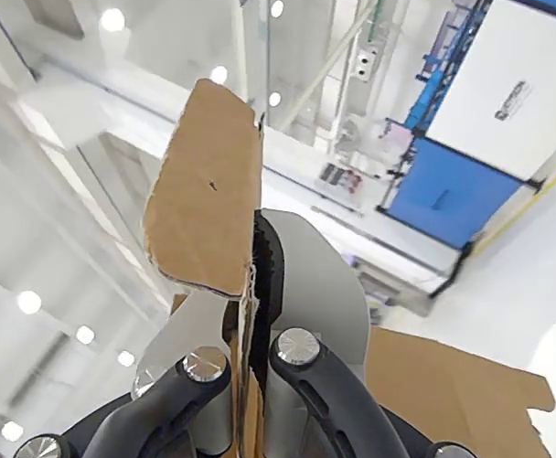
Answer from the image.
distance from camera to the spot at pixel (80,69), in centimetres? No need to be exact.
308 cm

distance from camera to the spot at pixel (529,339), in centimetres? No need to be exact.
242 cm

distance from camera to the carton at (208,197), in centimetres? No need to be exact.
10 cm

